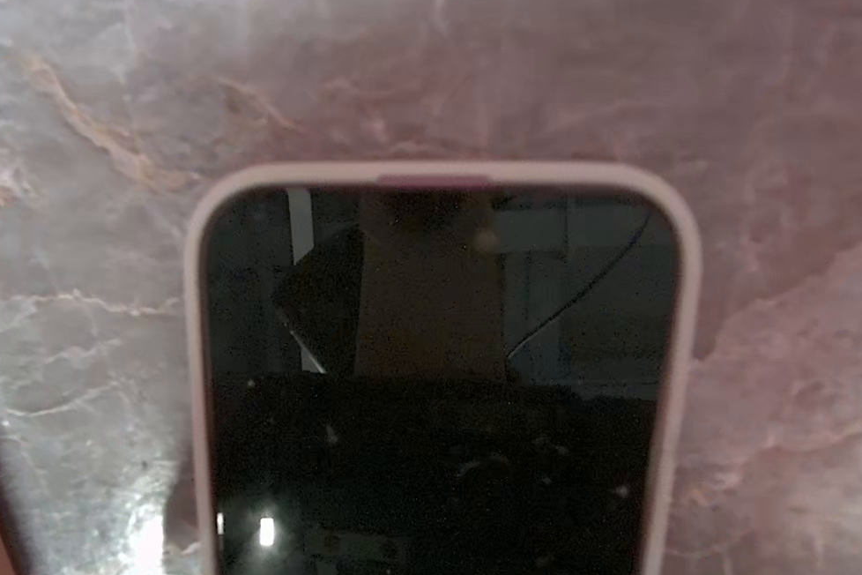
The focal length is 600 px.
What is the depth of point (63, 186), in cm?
10.1
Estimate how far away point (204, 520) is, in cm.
10.5
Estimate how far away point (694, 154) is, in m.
0.09
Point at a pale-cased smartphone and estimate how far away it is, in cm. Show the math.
Position in the image: (430, 444)
Edges: (197, 533), (665, 533)
Apparent size = 665 - 197 = 468 px
Physical size ≈ 8.0 cm
Distance = focal length · physical size / apparent size = 600 · 8.0 / 468 = 10.3 cm
